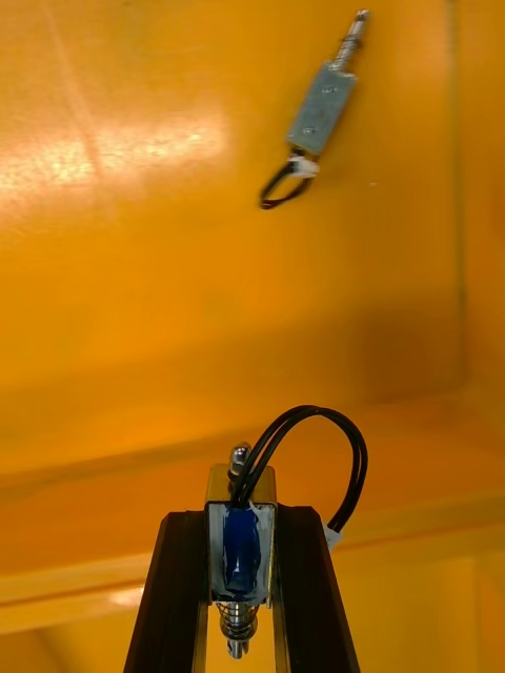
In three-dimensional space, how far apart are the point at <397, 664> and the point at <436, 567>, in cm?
9.8 cm
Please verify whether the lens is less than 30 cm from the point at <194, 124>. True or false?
True
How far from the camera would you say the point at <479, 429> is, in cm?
About 19.0 cm from the camera.
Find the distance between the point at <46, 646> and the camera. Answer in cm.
That's 28.7 cm.
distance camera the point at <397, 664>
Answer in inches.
Close to 11.7 in.
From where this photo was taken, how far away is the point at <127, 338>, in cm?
20.5 cm.
